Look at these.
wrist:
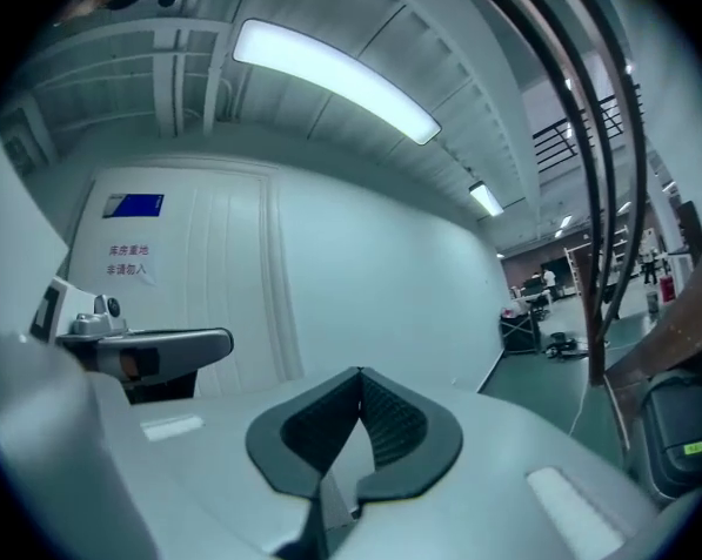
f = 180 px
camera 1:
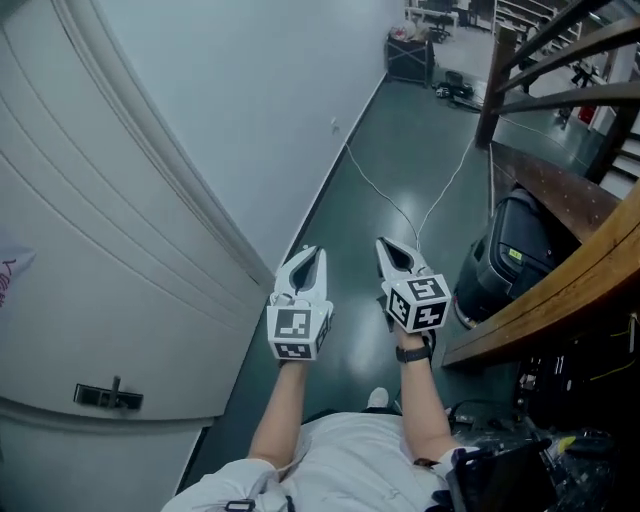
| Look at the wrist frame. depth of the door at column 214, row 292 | 600 millimeters. |
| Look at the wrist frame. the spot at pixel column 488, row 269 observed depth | 2476 millimeters. |
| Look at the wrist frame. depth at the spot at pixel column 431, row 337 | 1229 millimeters. |
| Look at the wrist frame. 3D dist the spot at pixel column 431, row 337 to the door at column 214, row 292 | 1361 millimeters. |
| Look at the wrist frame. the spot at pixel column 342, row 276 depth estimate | 949 millimeters. |
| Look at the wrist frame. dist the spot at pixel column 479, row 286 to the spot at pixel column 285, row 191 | 2394 millimeters. |
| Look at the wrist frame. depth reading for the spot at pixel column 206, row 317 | 561 millimeters. |
